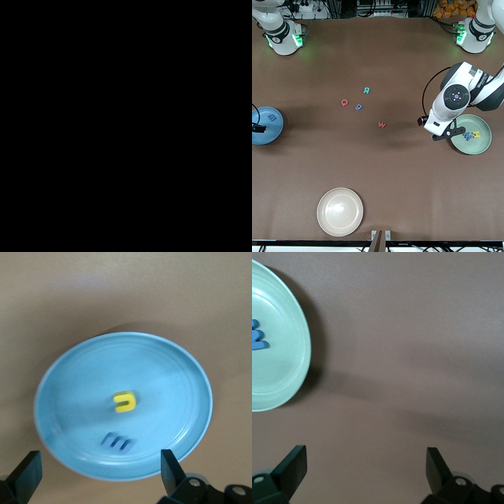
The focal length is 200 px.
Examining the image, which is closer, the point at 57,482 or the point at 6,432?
the point at 6,432

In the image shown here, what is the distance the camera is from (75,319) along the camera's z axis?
20.2cm

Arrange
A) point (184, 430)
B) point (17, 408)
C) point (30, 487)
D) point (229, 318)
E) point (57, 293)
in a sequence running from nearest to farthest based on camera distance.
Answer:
point (30, 487) → point (57, 293) → point (229, 318) → point (17, 408) → point (184, 430)

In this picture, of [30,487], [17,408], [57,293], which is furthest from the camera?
[17,408]

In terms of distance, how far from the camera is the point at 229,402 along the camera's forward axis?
0.862ft

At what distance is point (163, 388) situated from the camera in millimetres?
240

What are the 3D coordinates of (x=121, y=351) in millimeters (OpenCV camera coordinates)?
(-5, -28, 215)

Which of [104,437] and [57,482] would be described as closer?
[104,437]

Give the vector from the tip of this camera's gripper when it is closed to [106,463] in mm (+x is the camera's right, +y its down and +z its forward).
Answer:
(-6, 56, 111)

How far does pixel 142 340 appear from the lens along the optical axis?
8.08 inches

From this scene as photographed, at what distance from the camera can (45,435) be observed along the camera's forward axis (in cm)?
23.1

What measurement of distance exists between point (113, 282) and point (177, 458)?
0.724 ft

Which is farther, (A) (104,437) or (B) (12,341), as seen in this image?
(A) (104,437)

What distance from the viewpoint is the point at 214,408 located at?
26.4 centimetres

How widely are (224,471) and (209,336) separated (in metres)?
0.219

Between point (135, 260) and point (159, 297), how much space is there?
0.135 feet

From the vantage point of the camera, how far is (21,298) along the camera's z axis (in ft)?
0.619

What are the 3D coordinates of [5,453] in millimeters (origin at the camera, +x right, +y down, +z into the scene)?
(-164, 103, 265)

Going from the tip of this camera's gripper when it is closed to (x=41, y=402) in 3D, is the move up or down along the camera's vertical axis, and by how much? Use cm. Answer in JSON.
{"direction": "up", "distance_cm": 3.4}

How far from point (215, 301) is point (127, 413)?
0.511 feet

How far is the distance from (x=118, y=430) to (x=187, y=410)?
0.296 feet

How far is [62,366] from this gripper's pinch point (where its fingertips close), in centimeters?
9.5

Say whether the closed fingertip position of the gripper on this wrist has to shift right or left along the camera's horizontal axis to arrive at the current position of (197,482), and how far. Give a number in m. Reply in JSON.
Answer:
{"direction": "right", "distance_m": 0.056}

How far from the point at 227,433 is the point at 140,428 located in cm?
12.4

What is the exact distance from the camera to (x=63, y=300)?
0.193 metres

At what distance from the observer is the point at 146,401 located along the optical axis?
0.246 metres

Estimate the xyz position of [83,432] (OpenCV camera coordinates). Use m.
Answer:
(-0.054, 0.069, 0.256)
